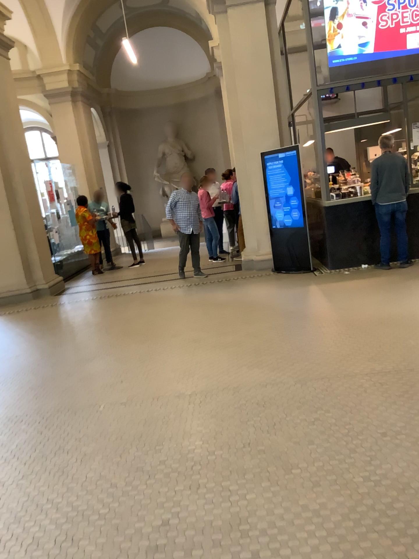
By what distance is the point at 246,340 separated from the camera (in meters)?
4.30

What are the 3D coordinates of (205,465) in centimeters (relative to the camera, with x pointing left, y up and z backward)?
(3, -99, -249)

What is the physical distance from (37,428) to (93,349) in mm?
1529

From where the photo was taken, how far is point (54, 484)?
251 centimetres

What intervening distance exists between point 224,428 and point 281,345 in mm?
1390

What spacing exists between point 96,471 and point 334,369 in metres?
1.80

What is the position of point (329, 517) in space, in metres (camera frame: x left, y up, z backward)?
(-0.51, -1.02, -1.99)

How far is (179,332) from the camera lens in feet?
15.9

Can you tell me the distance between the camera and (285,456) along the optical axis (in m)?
2.46

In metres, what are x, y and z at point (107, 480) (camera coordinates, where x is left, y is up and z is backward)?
(0.55, -1.07, -2.48)

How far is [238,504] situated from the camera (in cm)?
215

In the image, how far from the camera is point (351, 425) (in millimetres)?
2645

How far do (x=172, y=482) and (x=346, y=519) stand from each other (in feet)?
2.86

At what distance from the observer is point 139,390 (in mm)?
3545

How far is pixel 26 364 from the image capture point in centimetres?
449

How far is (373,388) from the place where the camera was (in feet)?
9.96

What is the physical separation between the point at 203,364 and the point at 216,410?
840 millimetres
